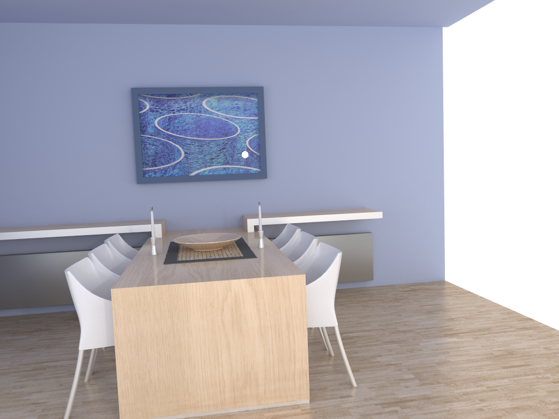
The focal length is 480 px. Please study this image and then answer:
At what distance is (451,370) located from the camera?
3.00 meters

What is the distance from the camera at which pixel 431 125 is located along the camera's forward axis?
513 cm

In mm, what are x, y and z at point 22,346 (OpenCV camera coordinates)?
(-1986, 1055, 3734)

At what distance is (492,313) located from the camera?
4.09 metres

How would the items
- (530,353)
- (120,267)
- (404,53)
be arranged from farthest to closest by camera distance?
(404,53) → (120,267) → (530,353)

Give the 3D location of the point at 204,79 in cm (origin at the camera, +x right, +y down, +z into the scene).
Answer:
(-72, -127, 471)

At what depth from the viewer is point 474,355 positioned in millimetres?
3221

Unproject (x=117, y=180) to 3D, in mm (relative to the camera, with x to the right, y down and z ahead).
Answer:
(-1552, -275, 4642)

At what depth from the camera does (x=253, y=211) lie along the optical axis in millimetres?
4884

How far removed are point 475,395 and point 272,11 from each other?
136 inches

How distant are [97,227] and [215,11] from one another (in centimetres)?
217

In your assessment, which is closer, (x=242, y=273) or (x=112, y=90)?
(x=242, y=273)

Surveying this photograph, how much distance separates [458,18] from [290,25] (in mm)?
1664

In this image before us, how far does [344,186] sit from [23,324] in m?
3.28

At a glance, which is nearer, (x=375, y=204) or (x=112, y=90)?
(x=112, y=90)

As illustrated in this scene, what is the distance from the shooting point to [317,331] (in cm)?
381

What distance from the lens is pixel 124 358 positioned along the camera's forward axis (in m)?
2.47

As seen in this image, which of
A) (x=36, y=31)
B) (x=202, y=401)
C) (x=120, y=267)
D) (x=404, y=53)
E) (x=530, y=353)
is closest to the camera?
(x=202, y=401)

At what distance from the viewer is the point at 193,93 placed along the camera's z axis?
4.63 metres

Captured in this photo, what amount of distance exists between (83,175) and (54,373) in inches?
79.3

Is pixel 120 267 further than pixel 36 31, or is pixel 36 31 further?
pixel 36 31

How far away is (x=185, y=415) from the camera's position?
2.55 metres

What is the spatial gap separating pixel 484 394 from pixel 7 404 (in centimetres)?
270
